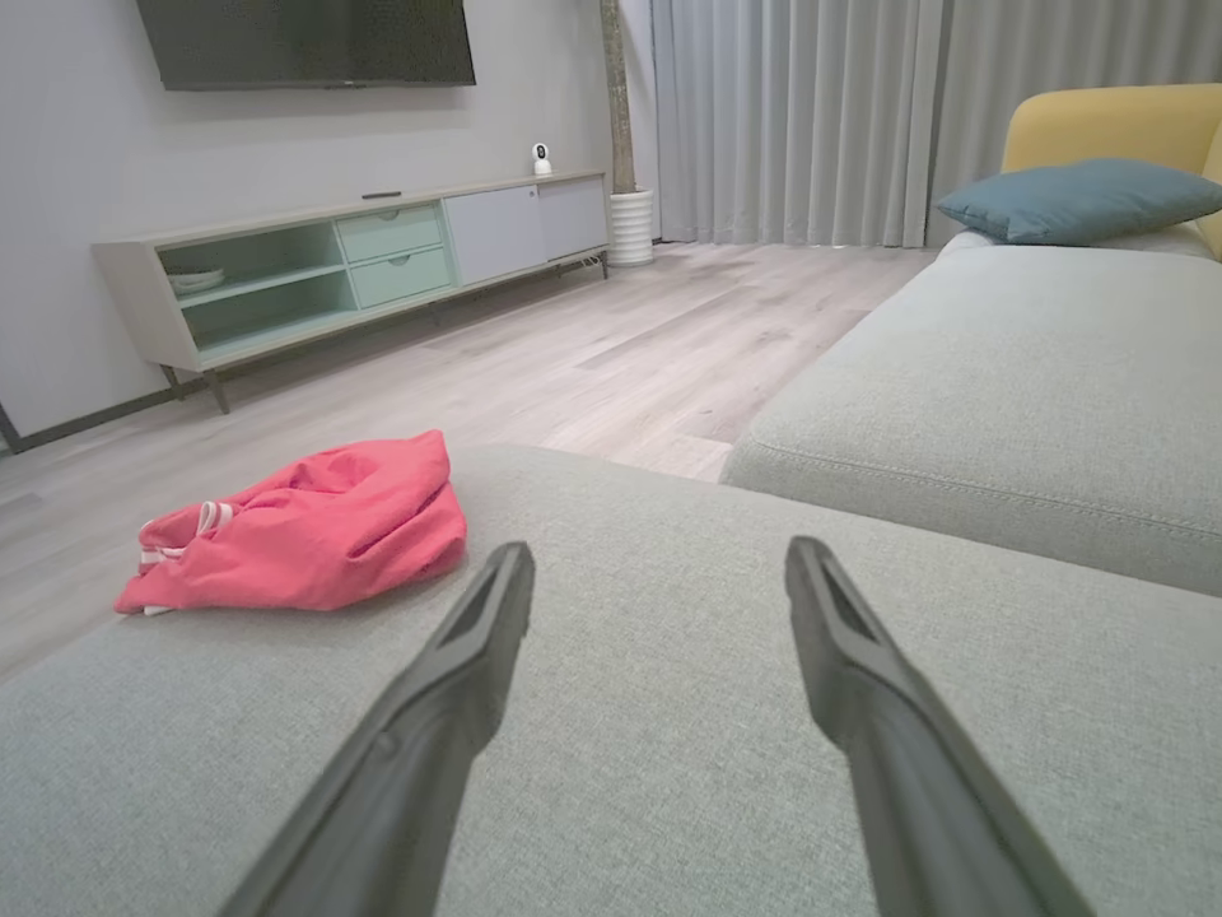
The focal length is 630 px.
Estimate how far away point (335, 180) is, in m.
2.310
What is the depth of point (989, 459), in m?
0.552
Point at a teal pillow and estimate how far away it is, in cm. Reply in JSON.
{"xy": [1087, 201], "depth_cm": 131.8}
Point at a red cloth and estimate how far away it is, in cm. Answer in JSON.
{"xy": [346, 526], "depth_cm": 37.4}
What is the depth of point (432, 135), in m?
2.599
